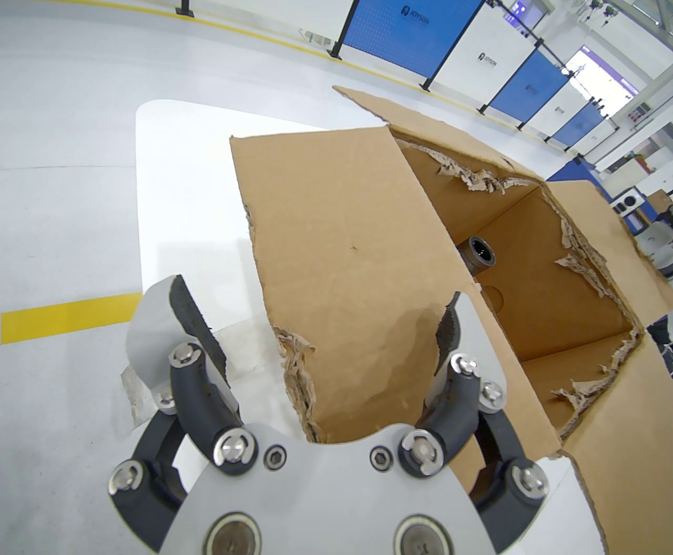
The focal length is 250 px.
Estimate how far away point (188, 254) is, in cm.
24.9
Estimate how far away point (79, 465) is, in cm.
58.0
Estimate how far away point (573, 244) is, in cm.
31.4
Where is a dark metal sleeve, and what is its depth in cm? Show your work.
Pixel: (478, 253)
Opposite edges: (468, 239), (486, 269)
Apparent span = √((486 − 468)² + (269 − 239)²) = 35 px
Physical span ≈ 4.8 cm
Distance = focal length × physical span / apparent span = 250 × 4.8 / 35 = 34.3 cm
